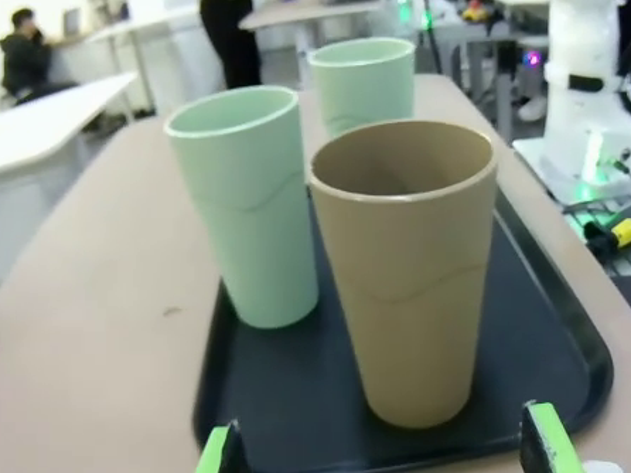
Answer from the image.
Question: Is the brown cup at 405,285's width under 2.9 centimetres?
Answer: no

Question: From where the camera stands, is the brown cup at 405,285 or the green cup at 249,204 closer?
Answer: brown cup

